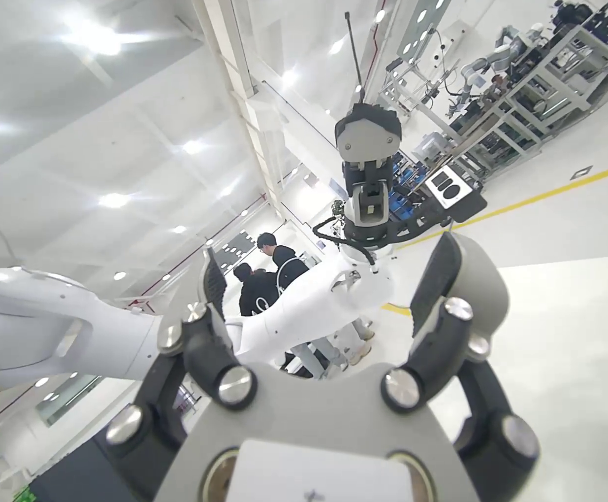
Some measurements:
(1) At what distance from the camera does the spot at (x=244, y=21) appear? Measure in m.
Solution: Roughly 3.649 m.
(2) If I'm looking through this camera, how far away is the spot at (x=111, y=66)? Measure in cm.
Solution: Roughly 365.2 cm.
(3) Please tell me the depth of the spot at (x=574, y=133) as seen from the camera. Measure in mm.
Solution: Roughly 2117 mm.
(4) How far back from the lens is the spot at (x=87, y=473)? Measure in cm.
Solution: Roughly 351.9 cm.
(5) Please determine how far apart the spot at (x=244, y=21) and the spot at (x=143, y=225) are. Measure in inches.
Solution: Roughly 192.9 in.
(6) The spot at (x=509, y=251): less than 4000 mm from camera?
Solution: Yes.
